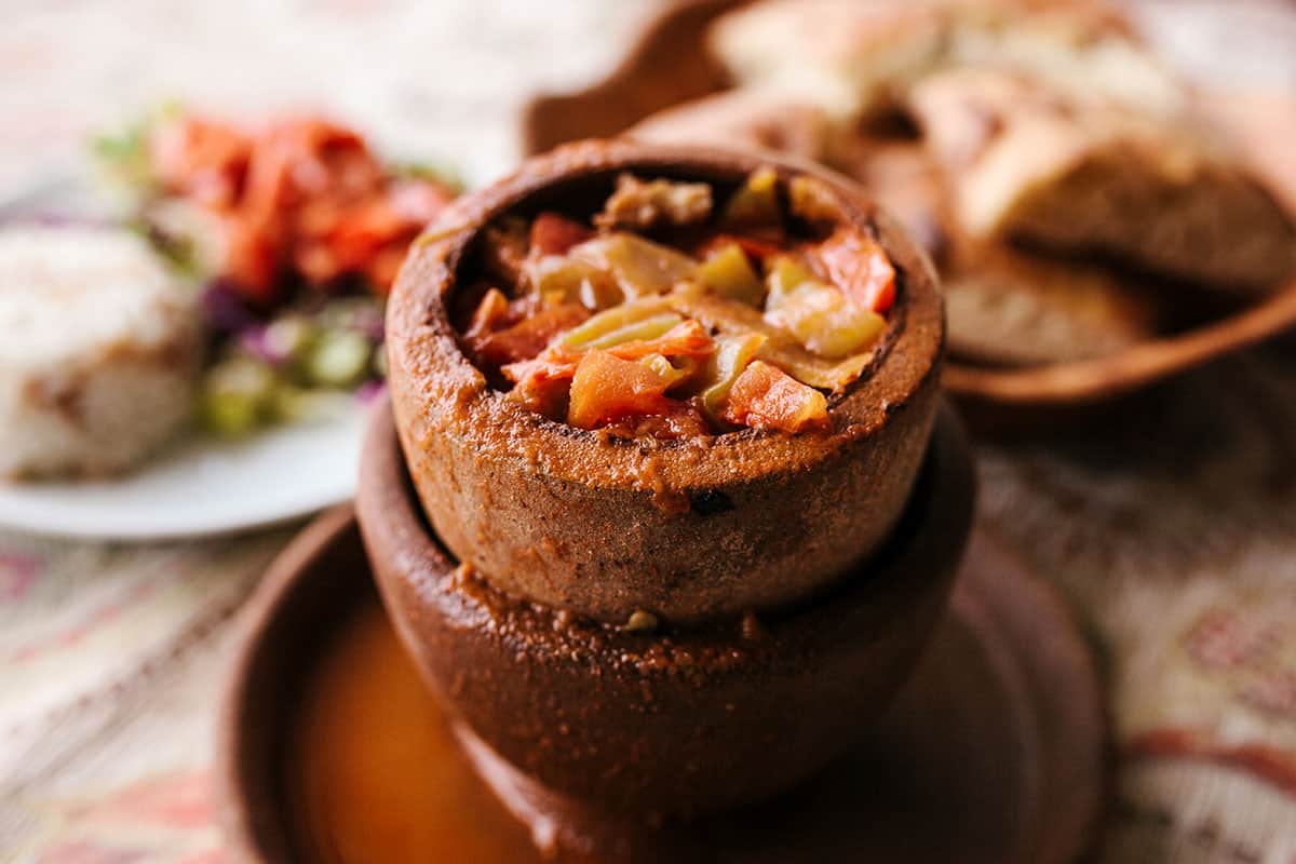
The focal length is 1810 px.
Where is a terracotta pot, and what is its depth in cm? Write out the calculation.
Location: (667, 675)
Endpoints: (414, 655), (916, 655)
Span in the image = 916 - 414 = 502 px
True span ≈ 11.5 cm
Depth = focal length · true span / span in the image = 1810 · 11.5 / 502 = 41.5 cm
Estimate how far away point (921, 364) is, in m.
0.402
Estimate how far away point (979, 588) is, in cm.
53.5
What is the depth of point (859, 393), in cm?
39.3
